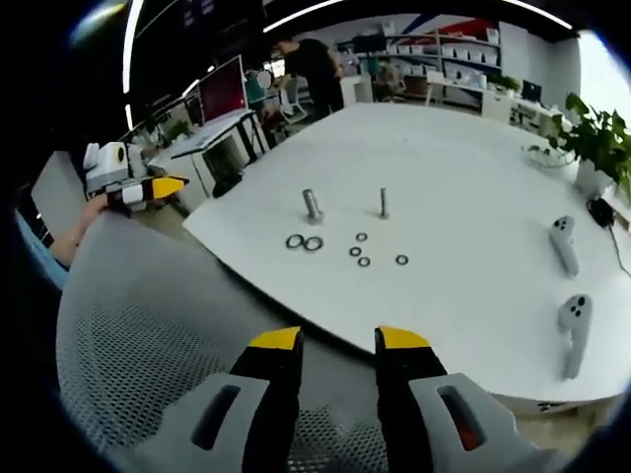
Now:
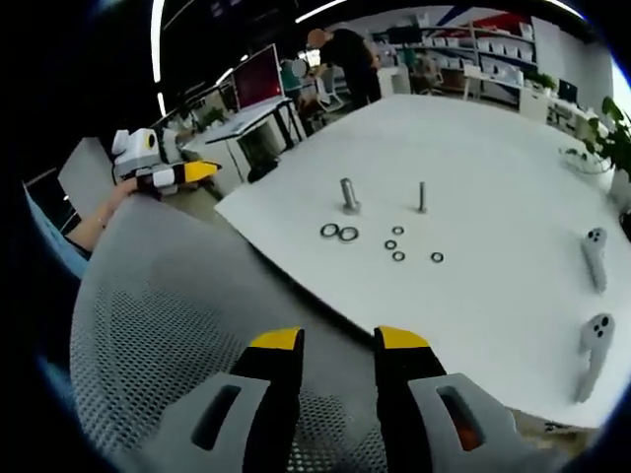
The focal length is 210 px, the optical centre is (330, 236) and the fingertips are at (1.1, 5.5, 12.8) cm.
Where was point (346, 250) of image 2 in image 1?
[311, 260]
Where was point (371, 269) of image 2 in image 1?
[336, 277]
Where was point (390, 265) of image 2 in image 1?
[356, 271]
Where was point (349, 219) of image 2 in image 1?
[313, 229]
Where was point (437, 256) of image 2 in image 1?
[402, 259]
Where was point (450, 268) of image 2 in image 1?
[416, 269]
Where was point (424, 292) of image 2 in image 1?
[392, 294]
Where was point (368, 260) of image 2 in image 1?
[333, 268]
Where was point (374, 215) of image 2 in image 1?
[337, 223]
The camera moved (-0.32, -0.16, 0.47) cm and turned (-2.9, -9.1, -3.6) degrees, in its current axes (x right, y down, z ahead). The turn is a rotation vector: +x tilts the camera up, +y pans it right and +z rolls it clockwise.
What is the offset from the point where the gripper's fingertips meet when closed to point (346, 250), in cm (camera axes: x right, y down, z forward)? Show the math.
Match in image 1: (311, 260)
Lens distortion: small
Corrected for the turn = (311, 260) rotated by (2.9, 9.1, 3.6) degrees = (343, 249)
Shift in x = 343 − 346 = -3 px, too small to triangulate
Depth ≈ 33.4 cm
Right of the camera = (x − centre x) × depth ÷ focal length = (346 − 330) × 33.4 ÷ 210 = 2.5 cm
Down from the camera = (y − centre y) × depth ÷ focal length = (250 − 236) × 33.4 ÷ 210 = 2.2 cm
Offset = (right, down, depth) − fingertips = (2.5, 2.2, 33.4) − (1.1, 5.5, 12.8) = (1.4, -3.3, 20.6) cm
Between the fingers? no
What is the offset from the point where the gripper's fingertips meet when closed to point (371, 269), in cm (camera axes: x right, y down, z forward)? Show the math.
Match in image 1: (336, 277)
Lens distortion: small
Corrected for the turn = (336, 277) rotated by (2.9, 9.1, 3.6) degrees = (367, 268)
Shift in x = 367 − 371 = -4 px, too small to triangulate
Depth ≈ 29.8 cm
Right of the camera = (x − centre x) × depth ÷ focal length = (371 − 330) × 29.8 ÷ 210 = 5.8 cm
Down from the camera = (y − centre y) × depth ÷ focal length = (269 − 236) × 29.8 ÷ 210 = 4.7 cm
Offset = (right, down, depth) − fingertips = (5.8, 4.7, 29.8) − (1.1, 5.5, 12.8) = (4.7, -0.8, 17.0) cm
Between the fingers? no
